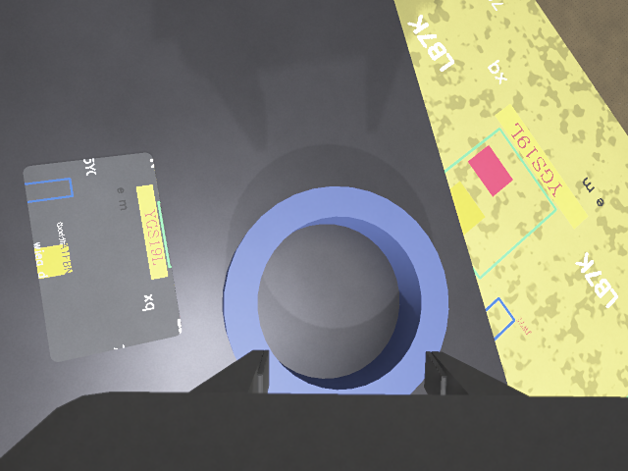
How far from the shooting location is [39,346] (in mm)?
185

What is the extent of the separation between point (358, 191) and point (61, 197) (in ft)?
0.43

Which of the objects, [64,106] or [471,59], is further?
[471,59]

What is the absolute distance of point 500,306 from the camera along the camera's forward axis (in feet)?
0.78

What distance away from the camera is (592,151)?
0.27 meters

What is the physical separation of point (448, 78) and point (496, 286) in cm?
12.0

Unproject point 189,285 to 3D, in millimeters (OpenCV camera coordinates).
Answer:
(-57, 23, 202)

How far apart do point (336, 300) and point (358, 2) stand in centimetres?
16.3

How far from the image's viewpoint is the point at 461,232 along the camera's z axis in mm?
238

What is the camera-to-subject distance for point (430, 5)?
0.25 metres

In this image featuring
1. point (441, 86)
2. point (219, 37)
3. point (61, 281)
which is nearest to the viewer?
point (61, 281)

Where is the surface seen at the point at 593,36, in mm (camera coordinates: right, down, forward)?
(830, -591, 1294)

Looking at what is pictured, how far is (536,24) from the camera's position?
267 mm

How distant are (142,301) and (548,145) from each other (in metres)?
0.24

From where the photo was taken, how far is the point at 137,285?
19.6cm

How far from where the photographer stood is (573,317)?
249mm

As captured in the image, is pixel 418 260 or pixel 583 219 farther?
pixel 583 219

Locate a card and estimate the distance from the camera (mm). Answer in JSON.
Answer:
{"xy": [101, 254], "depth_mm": 194}
